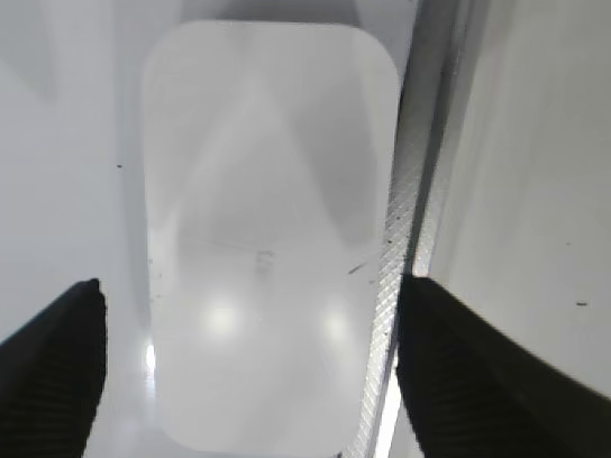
the eraser seen at (270, 230) width across: 0.058 meters
depth of the eraser seen at (270, 230): 0.136 meters
